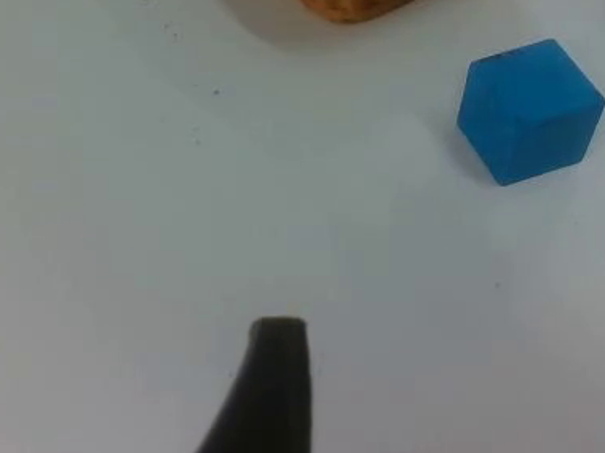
**Question:** For someone standing in front of the camera and facing it, is the blue cube @ column 532, row 109 to their right or left?
(A) left
(B) right
**Answer:** A

**Question:** If you had to point to where the blue cube @ column 532, row 109 isn't, would you point right or left of centre?
(A) left
(B) right
**Answer:** A

